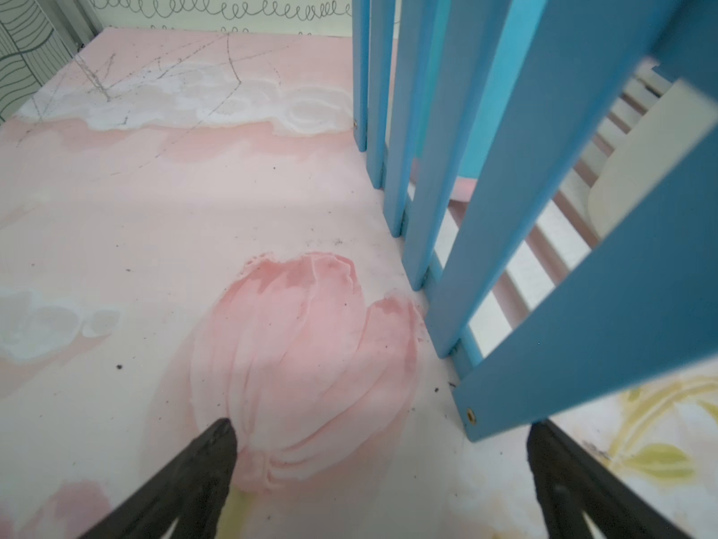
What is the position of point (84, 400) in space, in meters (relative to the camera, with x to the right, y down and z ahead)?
(-0.120, 0.054, 0.143)

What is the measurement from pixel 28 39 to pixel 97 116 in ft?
0.560

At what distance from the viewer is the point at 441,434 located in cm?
13.0

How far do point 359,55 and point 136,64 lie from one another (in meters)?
0.257

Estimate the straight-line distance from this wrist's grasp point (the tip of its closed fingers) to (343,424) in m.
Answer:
0.042

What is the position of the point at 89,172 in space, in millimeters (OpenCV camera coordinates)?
(-183, -63, 220)

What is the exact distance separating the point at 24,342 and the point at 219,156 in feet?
0.465

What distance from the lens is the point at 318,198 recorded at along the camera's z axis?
0.204m

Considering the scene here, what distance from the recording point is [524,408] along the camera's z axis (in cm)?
8.5

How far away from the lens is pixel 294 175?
8.46 inches

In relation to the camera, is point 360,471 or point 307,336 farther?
point 307,336

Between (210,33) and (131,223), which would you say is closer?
(131,223)

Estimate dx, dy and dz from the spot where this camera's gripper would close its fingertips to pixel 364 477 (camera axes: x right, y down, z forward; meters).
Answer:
(-0.005, 0.030, 0.027)

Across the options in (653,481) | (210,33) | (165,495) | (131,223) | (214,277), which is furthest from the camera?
(210,33)

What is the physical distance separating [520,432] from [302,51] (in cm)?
35.5

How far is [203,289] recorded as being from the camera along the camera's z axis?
0.170m

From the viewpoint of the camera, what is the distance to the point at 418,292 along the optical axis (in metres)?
0.165

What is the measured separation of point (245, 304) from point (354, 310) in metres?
0.057

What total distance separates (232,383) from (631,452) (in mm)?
176

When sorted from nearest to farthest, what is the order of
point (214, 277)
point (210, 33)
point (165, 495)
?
point (165, 495)
point (214, 277)
point (210, 33)

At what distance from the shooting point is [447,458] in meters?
0.125

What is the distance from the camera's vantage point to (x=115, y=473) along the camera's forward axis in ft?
0.421

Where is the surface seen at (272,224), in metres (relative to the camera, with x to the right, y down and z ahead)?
(-0.053, -0.027, 0.193)

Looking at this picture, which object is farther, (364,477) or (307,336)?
(307,336)

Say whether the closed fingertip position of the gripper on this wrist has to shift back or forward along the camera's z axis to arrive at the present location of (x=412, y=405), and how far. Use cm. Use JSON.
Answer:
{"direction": "forward", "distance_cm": 4.0}

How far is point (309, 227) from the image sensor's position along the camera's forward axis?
19.1 cm

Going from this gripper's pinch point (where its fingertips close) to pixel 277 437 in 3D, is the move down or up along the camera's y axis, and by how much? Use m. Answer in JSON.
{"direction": "down", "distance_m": 0.018}
